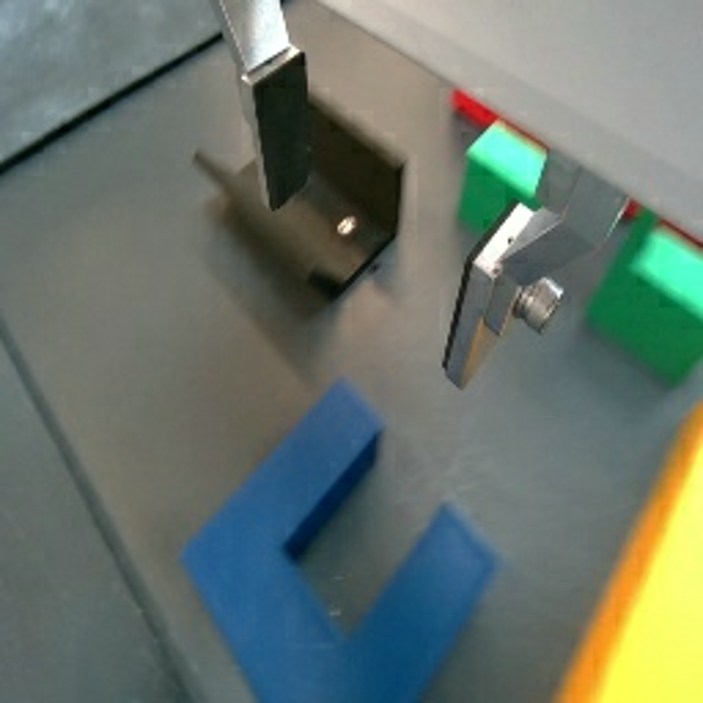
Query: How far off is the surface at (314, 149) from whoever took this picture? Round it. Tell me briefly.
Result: Approximately 13 inches.
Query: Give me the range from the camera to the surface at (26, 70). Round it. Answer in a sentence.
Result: It's 14 inches away.
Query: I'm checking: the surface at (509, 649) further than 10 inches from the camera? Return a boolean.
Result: False
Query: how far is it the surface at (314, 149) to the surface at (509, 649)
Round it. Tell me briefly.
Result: Around 11 inches, point to point.
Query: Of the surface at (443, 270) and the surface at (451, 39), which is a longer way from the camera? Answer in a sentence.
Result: The more distant is the surface at (443, 270).
